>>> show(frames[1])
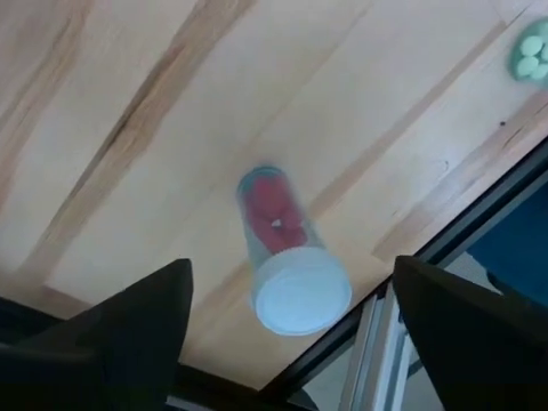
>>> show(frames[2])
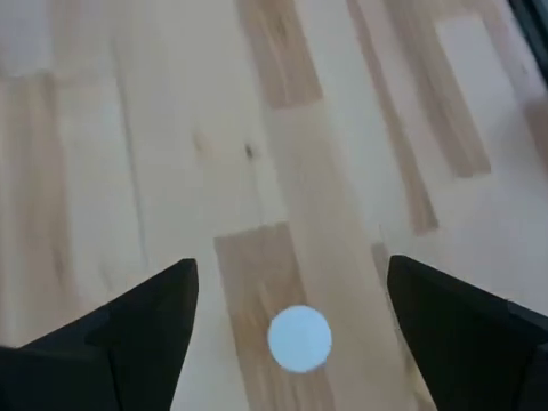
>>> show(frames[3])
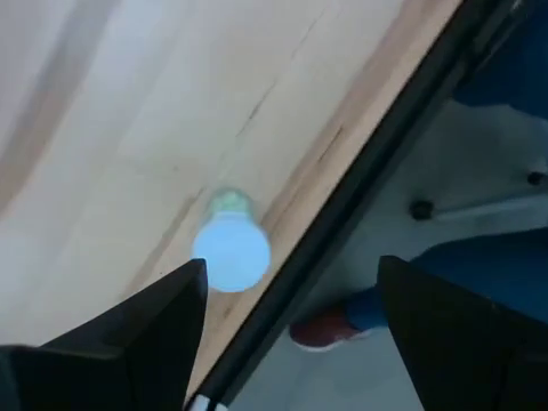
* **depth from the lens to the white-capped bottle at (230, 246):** 12.4 cm
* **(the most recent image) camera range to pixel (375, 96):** 18.0 cm
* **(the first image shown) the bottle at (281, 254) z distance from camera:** 10.0 cm
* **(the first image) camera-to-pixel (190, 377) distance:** 19.2 cm
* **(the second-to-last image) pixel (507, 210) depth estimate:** 23.1 cm
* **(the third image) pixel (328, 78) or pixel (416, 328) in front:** pixel (416, 328)
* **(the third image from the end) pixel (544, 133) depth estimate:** 16.3 cm
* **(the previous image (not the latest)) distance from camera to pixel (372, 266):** 22.4 cm
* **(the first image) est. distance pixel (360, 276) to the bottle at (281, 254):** 9.8 cm
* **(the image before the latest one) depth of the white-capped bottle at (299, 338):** 16.0 cm
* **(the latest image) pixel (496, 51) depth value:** 18.6 cm
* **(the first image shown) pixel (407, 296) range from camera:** 9.9 cm
